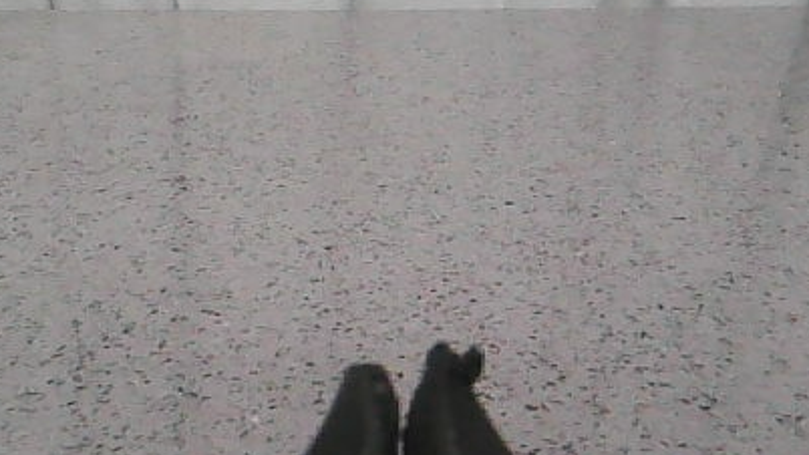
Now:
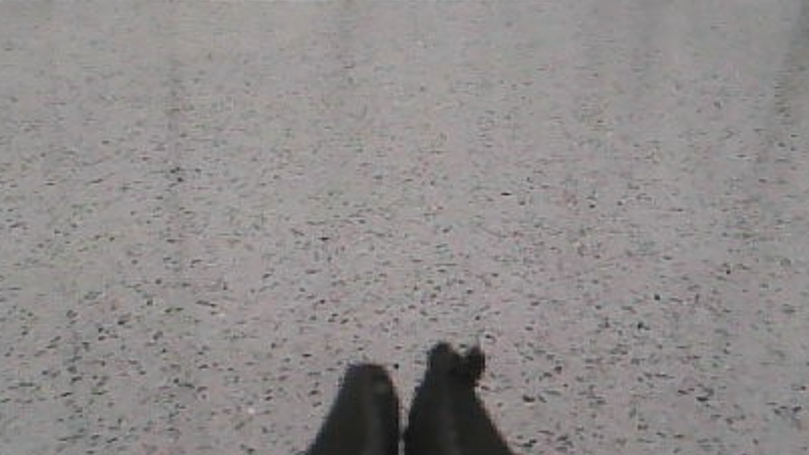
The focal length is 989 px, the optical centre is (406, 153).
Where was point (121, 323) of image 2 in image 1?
[126, 331]
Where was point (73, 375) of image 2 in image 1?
[78, 384]
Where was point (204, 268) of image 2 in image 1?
[208, 277]
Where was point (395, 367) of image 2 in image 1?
[398, 375]
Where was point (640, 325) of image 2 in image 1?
[644, 334]
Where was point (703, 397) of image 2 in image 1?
[706, 406]
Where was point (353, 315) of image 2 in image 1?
[356, 323]
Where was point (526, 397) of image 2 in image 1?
[529, 406]
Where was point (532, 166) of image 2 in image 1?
[535, 175]
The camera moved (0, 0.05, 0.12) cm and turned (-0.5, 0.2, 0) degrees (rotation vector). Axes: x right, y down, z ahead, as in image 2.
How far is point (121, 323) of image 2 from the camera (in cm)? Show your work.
Same point in image 1: (126, 331)
Lens distortion: small
With the camera's turn undone = (126, 331) rotated by (0.5, -0.2, 0) degrees = (123, 322)
Parallax in x = 123 − 121 = 2 px, too small to triangulate
Estimated depth ≈ 28.6 cm
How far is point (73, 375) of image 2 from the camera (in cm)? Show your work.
Same point in image 1: (78, 384)
Lens distortion: small
With the camera's turn undone = (78, 384) rotated by (0.5, -0.2, 0) degrees = (75, 375)
Parallax in x = 75 − 73 = 2 px, too small to triangulate
Estimated depth ≈ 26.4 cm
